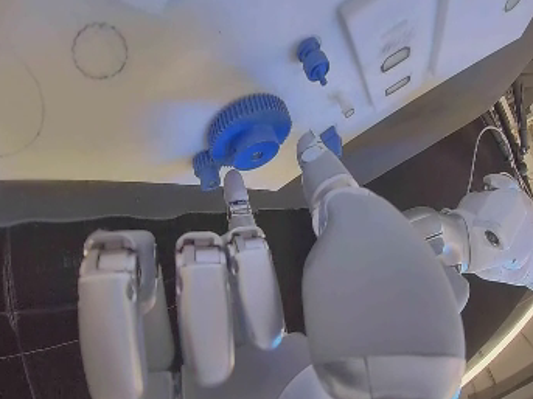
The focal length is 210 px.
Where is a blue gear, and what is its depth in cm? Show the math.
Location: (249, 132)
Edges: (209, 152), (289, 113)
Size in pixels = sqrt((289 - 209)^2 + (152 - 113)^2) = 89 px
Real size: about 5.7 cm
Depth = focal length * real size / size in pixels = 210 * 5.7 / 89 = 13.4 cm
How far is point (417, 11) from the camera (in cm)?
8.6
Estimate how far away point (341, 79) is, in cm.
13.7
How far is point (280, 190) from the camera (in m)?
0.322
